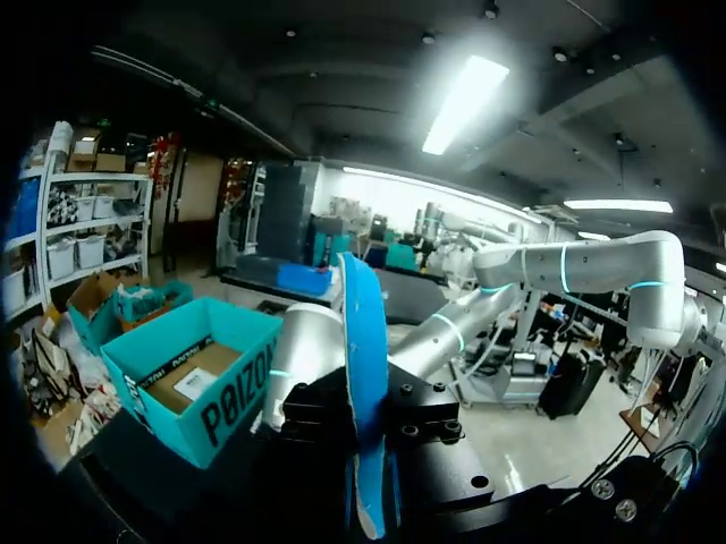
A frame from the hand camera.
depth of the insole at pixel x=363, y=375 Its depth is about 0.080 metres.
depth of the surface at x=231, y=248 Its depth is about 3.449 metres.
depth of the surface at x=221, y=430 Its depth is about 0.330 metres.
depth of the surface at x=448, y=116 Its depth is about 1.918 metres.
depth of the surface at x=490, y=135 Its depth is about 2.603 metres.
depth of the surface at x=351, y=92 Its depth is about 2.635 metres.
